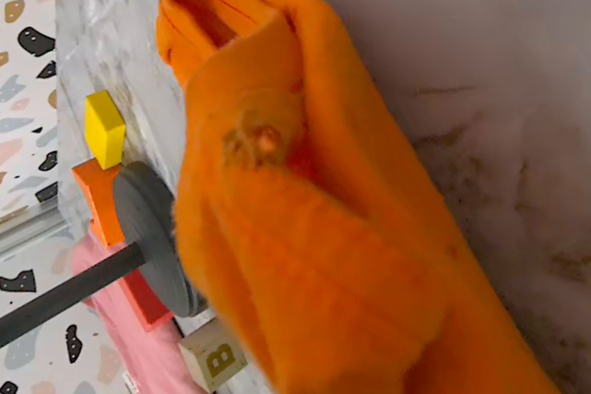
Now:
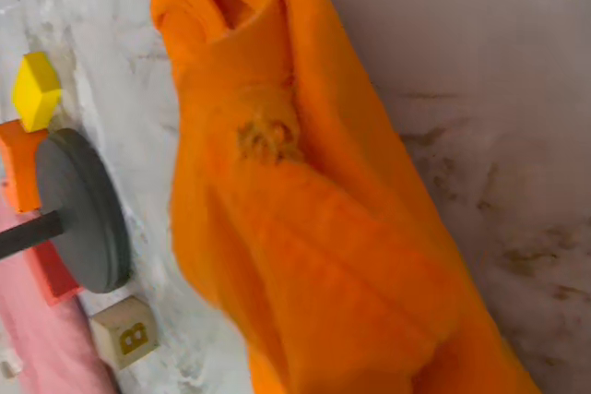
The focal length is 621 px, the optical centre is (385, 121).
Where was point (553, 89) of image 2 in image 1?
[575, 65]
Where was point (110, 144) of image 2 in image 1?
[170, 172]
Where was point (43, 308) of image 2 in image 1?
[143, 334]
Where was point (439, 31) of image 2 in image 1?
[443, 17]
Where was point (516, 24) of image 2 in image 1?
out of view
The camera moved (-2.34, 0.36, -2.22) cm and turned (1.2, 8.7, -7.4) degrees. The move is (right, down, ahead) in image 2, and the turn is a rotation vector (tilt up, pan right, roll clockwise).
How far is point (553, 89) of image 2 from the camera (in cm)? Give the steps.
Match in image 1: (575, 65)
Lens distortion: small
With the camera's turn undone = (575, 65) rotated by (-1.2, -8.7, 7.4) degrees = (480, 98)
Parallax in x = 480 - 553 = -73 px
Pixels from centre = 480 - 385 = 95 px
Depth = (focal length * move right - pixels from centre * move ahead) / parallax = (621 * (-2.34) - 95 * (-2.22)) / (-73) = (-1453.14 - (-210.9)) / (-73) = -1242.24 / (-73) = 17.0 cm
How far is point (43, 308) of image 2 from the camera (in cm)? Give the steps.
Match in image 1: (143, 334)
Lens distortion: small, but non-square pixels can throw off triangulation
Estimated depth ≈ 53.0 cm
